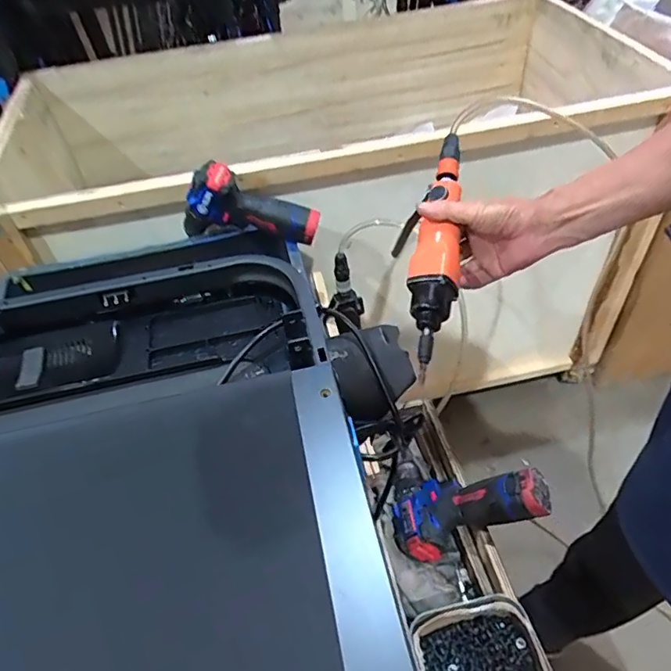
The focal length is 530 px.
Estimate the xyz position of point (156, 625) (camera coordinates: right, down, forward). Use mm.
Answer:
(-162, 263, 482)

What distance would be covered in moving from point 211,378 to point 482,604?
0.37m

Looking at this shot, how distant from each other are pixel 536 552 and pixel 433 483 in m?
0.59

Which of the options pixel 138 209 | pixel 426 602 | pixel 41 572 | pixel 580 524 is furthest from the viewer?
pixel 580 524

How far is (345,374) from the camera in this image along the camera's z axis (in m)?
0.52

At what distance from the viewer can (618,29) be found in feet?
3.84

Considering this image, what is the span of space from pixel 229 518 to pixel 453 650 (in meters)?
0.28

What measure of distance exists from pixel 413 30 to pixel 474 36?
0.551ft

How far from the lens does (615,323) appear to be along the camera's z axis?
1.28 meters

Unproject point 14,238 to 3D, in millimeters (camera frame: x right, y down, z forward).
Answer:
(-510, -153, 843)

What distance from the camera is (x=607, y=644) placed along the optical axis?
104.5 centimetres

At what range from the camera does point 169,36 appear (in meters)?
2.19

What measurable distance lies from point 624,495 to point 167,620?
0.58 metres

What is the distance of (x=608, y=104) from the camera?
90.5 cm

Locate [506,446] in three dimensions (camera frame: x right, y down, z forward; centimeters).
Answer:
(45.5, 29.4, 141.2)

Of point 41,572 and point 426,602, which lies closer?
point 41,572

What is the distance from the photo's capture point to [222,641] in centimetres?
49.4

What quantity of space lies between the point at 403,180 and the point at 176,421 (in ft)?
2.12

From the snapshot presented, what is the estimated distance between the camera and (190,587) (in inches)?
19.45

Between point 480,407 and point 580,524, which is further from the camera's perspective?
point 480,407

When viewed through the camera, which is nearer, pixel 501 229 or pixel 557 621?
pixel 501 229

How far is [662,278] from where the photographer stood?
1.22m

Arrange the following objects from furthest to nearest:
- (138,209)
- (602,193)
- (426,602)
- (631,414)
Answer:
1. (631,414)
2. (138,209)
3. (426,602)
4. (602,193)
